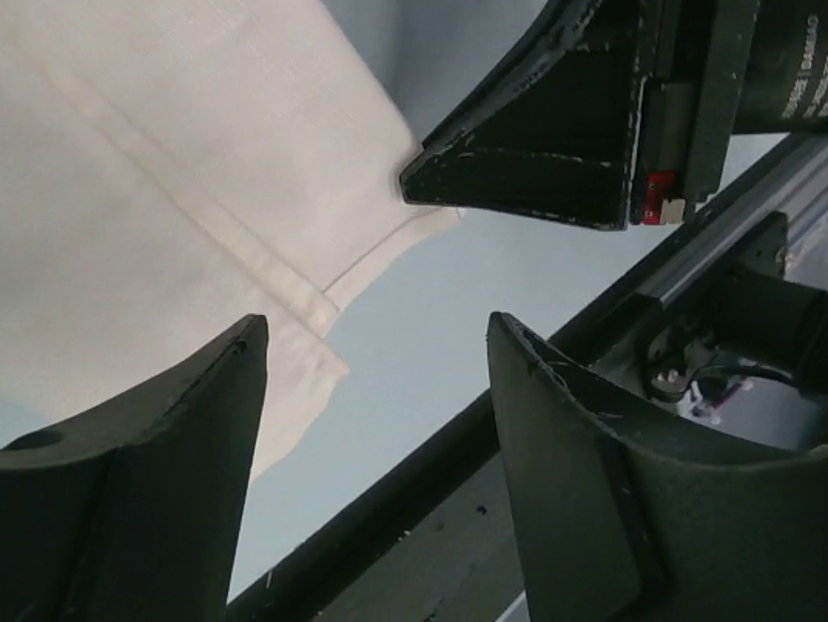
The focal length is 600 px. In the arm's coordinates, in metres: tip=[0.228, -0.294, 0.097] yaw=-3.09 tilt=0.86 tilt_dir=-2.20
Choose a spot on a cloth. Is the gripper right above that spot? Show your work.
Cloth: pixel (85, 113)
Going straight down, the gripper lands at: (236, 257)
Offset right in the picture ~ -0.045 m
Offset up in the picture ~ 0.051 m
Picture right, in the arm's axes = (cos(yaw), sin(yaw)) = (cos(-3.09), sin(-3.09)) = (-0.999, -0.052)
Picture up, in the arm's axes = (-sin(yaw), cos(yaw)) = (0.052, -0.999)
Move = offset right * picture right + offset up * picture up = -0.045 * (-0.999, -0.052) + 0.051 * (0.052, -0.999) = (0.048, -0.049) m
Target = tip + move = (0.228, -0.294) + (0.048, -0.049) = (0.276, -0.343) m
Distance to move = sqrt(0.048**2 + (-0.049)**2) = 0.069 m
Lined up (within 0.02 m)? 0.069 >= 0.02, so no
